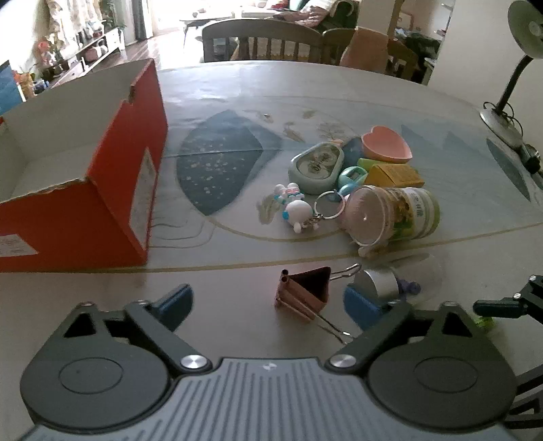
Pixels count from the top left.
Give the pixel coordinates of the copper binder clip. Write NOT_FOUND for anything that's not in the picture. (303, 291)
Would point (188, 247) be farther from the viewpoint than the table at (339, 84)? True or false? Write NOT_FOUND for anything that's not in the picture. False.
Does this frame include the orange box? True or false? True.
